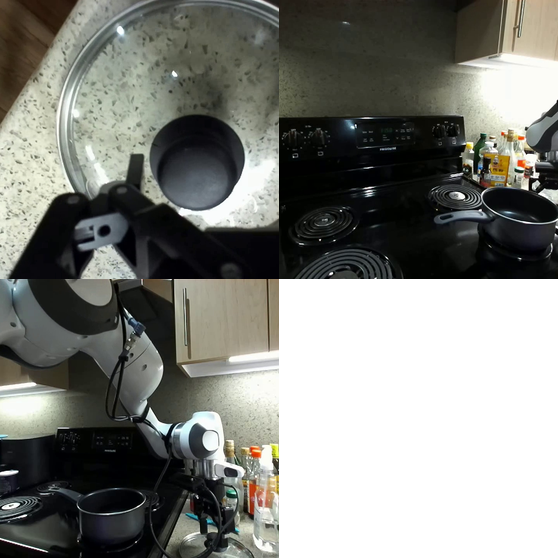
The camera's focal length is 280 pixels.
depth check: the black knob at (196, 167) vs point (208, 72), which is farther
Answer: Point (208, 72)
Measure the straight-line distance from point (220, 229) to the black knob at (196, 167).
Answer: 0.047 m
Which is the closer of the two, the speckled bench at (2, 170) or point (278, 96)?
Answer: Point (278, 96)
